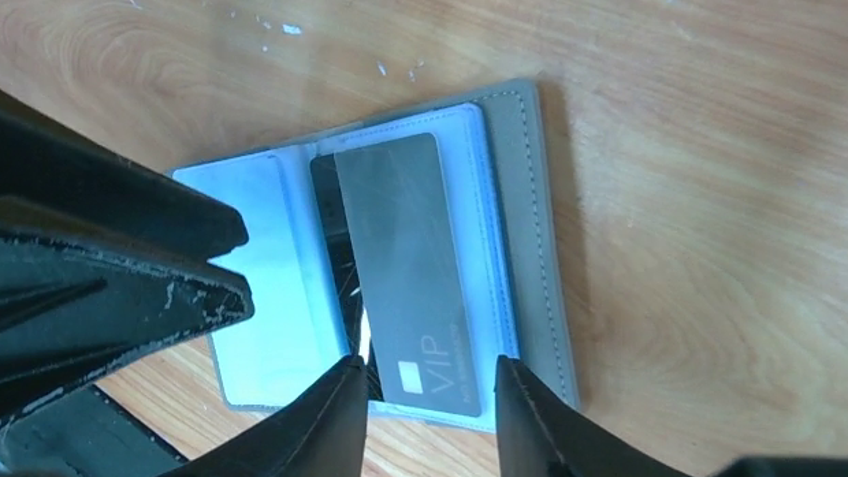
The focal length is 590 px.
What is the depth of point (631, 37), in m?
0.145
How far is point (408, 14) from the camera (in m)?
0.172
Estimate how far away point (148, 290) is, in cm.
14.0
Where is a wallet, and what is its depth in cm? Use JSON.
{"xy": [394, 261], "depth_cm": 18.2}
